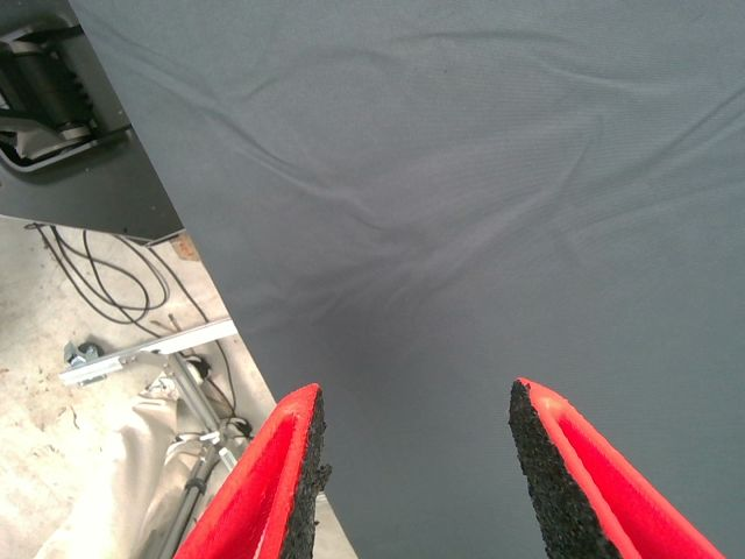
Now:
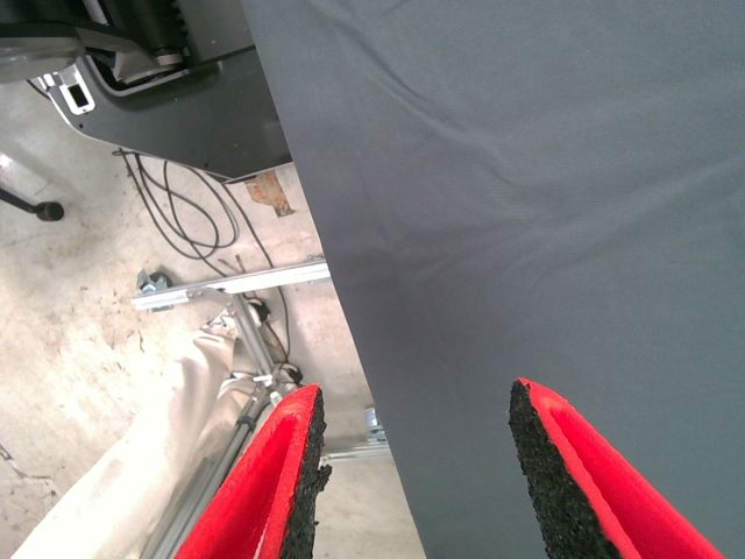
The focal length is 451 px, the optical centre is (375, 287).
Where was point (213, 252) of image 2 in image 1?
[144, 314]
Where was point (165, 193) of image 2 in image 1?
[87, 261]
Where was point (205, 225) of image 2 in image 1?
[133, 288]
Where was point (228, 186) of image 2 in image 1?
[153, 247]
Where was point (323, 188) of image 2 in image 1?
[214, 249]
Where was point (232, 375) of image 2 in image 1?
[178, 438]
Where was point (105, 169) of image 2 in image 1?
[18, 244]
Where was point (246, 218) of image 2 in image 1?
[175, 276]
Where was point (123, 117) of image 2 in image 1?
[32, 191]
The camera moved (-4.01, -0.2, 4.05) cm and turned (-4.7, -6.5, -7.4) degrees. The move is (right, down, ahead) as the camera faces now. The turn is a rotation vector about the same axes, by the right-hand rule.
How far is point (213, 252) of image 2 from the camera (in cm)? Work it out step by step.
In image 1: (144, 314)
Lens distortion: small
Without the rotation = (144, 314) rotated by (4.7, 6.5, 7.4) degrees = (206, 251)
Disparity in x = 206 - 213 = -7 px, too small to triangulate
Depth by eye ≈ 135.5 cm
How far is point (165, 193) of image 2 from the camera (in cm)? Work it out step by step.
In image 1: (87, 261)
Lens distortion: small
Without the rotation = (87, 261) rotated by (4.7, 6.5, 7.4) degrees = (159, 194)
Disparity in x = 159 - 165 = -6 px, too small to triangulate
Depth by eye ≈ 128.4 cm
